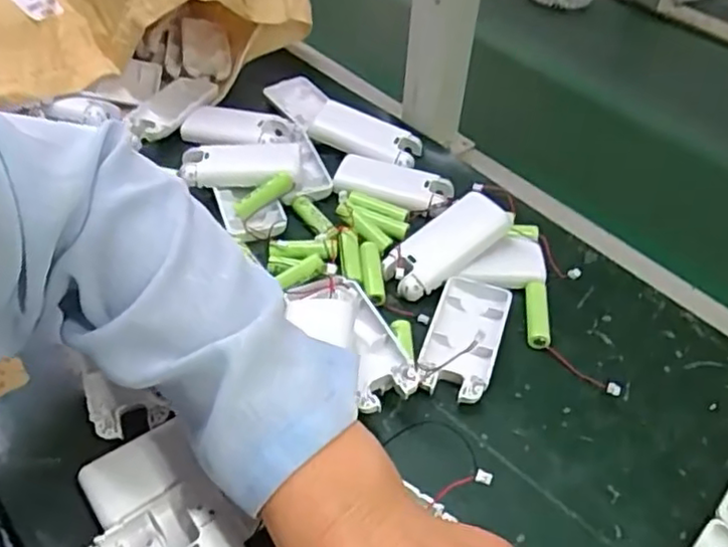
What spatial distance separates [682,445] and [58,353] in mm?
392

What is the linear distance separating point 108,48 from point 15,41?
76mm

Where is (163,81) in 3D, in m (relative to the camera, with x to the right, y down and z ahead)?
(-0.188, -0.180, 0.614)

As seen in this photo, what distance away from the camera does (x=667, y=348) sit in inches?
17.07

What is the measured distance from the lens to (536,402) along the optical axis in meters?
0.406

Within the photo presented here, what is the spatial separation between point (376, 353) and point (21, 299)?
0.199 m

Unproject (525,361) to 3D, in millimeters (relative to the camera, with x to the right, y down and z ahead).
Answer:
(105, 57, 426)

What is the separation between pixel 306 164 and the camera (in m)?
0.551

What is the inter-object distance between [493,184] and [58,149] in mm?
343

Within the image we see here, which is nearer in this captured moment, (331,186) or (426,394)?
(426,394)

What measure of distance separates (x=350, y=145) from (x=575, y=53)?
329 mm

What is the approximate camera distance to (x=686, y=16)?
782mm

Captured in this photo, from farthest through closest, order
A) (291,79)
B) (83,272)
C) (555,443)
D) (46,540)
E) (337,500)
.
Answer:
(291,79), (555,443), (46,540), (83,272), (337,500)

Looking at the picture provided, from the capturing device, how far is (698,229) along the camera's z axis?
0.633 meters

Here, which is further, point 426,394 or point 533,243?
point 533,243

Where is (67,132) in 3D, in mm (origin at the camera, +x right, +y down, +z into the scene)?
(-140, -67, 310)

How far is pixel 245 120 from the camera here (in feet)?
1.835

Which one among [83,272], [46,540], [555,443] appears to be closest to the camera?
[83,272]

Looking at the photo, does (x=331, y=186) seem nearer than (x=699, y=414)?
No

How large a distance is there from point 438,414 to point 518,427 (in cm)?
4.8

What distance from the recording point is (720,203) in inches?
24.25

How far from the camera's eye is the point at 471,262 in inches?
18.05

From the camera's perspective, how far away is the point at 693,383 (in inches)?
16.46
